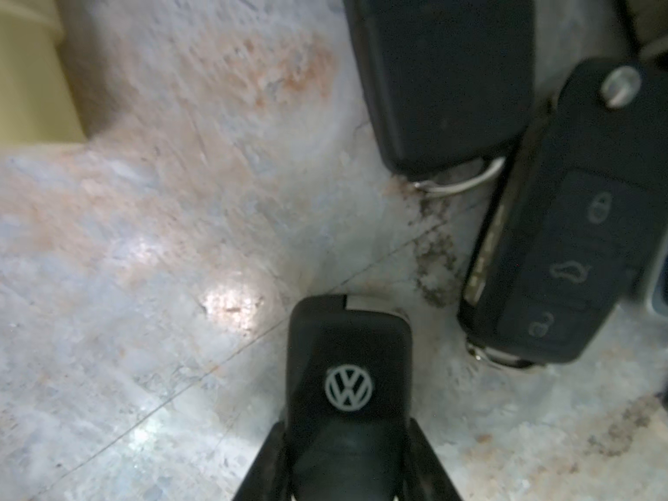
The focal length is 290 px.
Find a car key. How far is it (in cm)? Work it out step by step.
Location: (586, 196)
Opposite edges: (507, 177), (650, 256)
Apparent size = √((650 - 507)² + (256 - 177)²) = 163 px
True size ≈ 3.9 cm
Depth = focal length × true size / apparent size = 290 × 3.9 / 163 = 6.9 cm
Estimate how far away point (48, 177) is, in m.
0.075
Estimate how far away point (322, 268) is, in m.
0.083
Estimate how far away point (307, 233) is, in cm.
8.1
